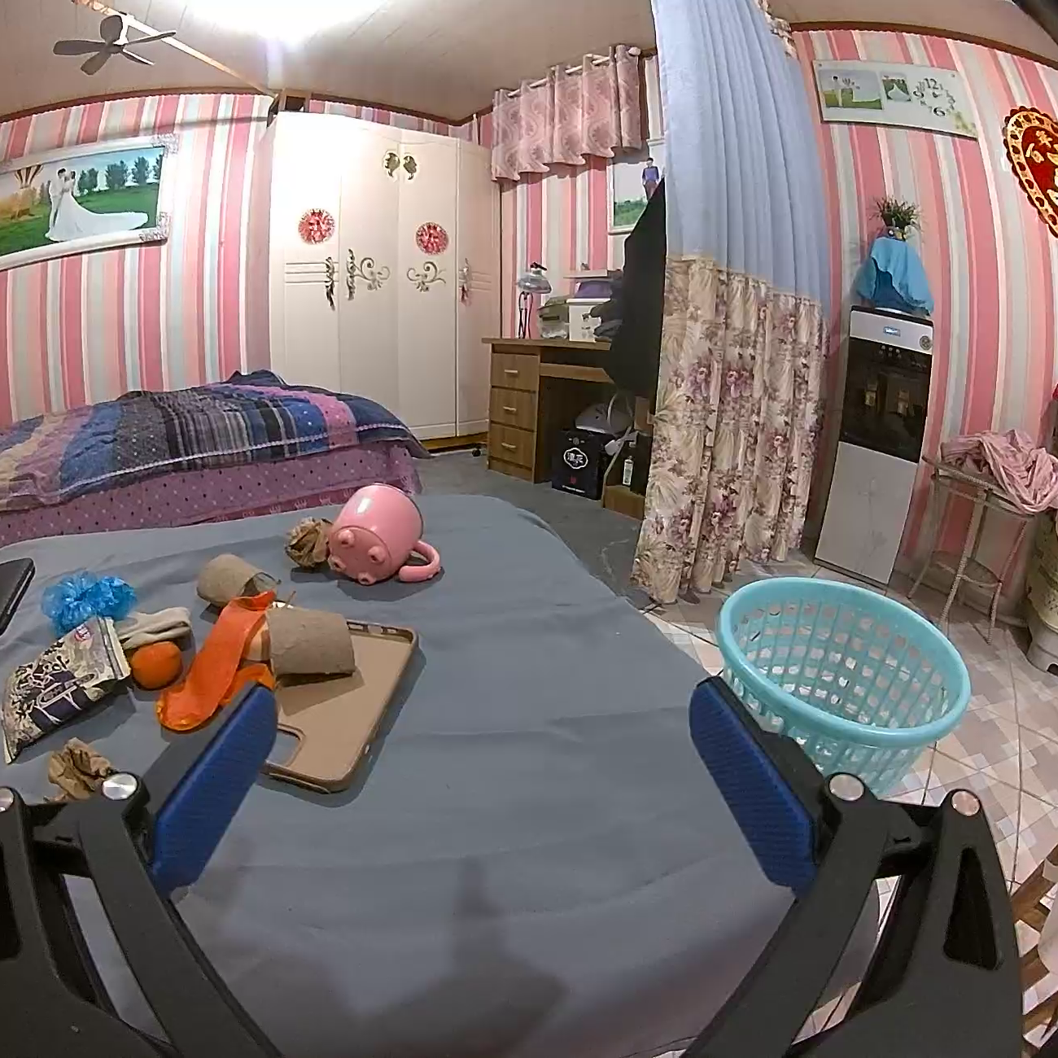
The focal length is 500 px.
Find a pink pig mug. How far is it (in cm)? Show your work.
Location: (377, 531)
Edge pixels: (380, 483), (385, 579)
Size in pixels = √((385 - 380)² + (579 - 483)²) = 96 px
Actual size ≈ 9.0 cm
Depth = focal length × actual size / size in pixels = 500 × 9.0 / 96 = 46.9 cm
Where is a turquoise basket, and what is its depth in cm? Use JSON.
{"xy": [833, 666], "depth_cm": 42.8}
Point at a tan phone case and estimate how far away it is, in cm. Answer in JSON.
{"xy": [331, 718], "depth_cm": 27.7}
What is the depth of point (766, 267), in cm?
111.0
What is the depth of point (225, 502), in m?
1.175
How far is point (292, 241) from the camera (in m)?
2.230
